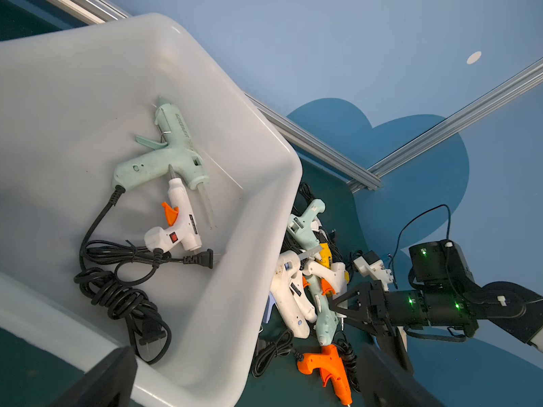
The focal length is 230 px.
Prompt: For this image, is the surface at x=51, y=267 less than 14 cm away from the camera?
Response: no

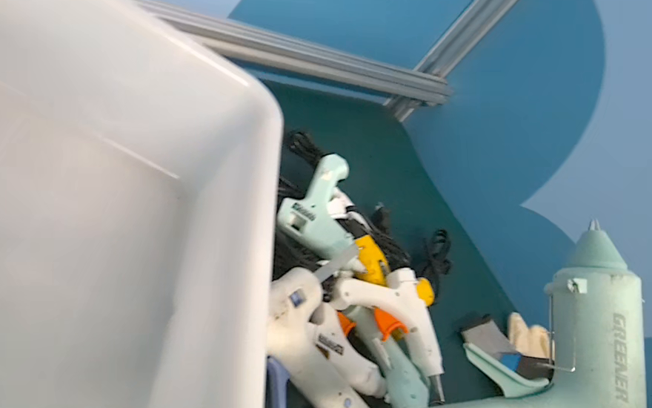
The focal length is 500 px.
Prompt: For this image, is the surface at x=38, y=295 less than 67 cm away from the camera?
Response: yes

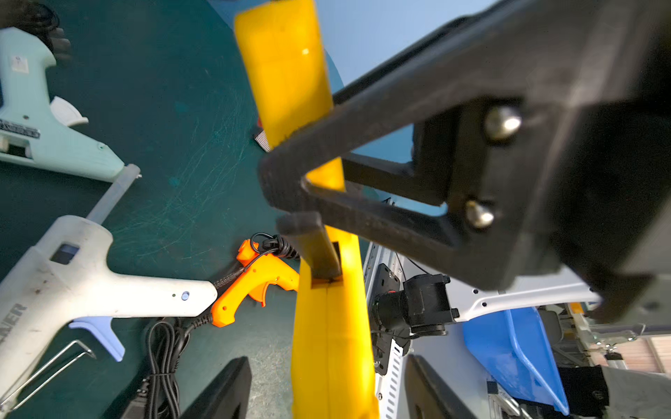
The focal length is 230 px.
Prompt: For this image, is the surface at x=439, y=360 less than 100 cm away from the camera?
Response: yes

